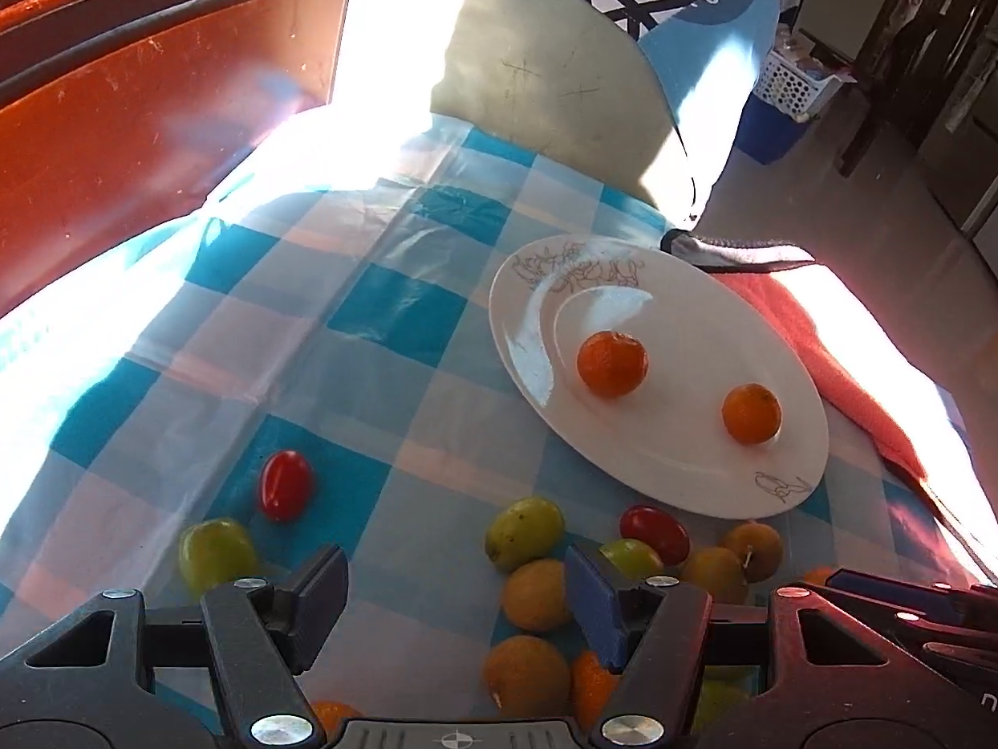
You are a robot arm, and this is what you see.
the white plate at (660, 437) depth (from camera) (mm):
273
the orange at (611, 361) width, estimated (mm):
33
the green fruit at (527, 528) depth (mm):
209
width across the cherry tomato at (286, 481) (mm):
20
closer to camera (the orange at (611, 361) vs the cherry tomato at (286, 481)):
cherry tomato
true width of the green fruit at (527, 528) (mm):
21
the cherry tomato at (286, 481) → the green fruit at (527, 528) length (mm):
87
